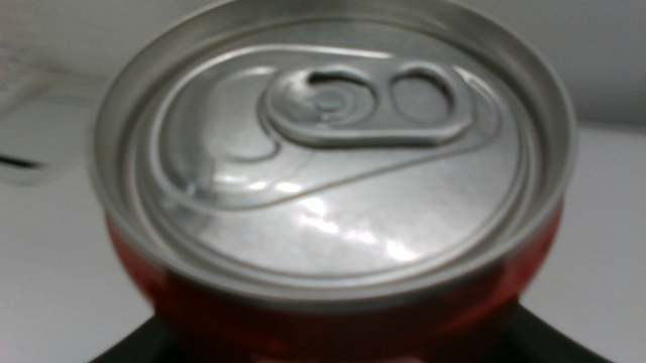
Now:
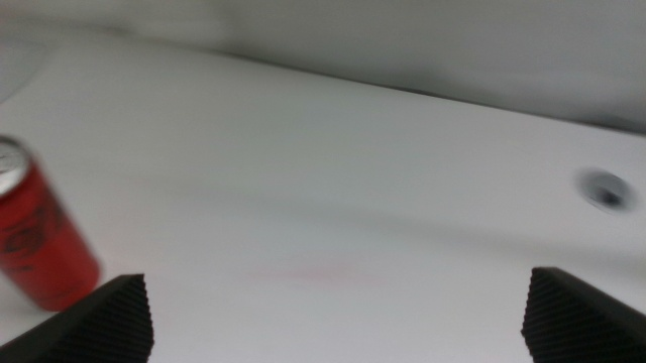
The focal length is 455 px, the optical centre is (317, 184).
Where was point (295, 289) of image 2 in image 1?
out of view
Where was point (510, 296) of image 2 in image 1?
out of view
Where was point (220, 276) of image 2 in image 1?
out of view
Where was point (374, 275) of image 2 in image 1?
out of view
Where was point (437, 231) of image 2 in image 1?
out of view
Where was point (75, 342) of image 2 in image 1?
on the gripper
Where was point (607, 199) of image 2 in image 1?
out of view
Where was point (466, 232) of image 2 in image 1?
out of view
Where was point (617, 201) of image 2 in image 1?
out of view
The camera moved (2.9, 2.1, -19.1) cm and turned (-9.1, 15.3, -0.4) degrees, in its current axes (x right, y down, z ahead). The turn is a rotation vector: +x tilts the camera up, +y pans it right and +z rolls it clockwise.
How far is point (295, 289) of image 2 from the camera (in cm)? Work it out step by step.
In image 1: out of view, so can't triangulate
Depth by eye ≈ 38.8 cm
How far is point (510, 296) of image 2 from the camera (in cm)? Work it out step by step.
In image 1: out of view, so can't triangulate
Depth by eye ≈ 39.4 cm
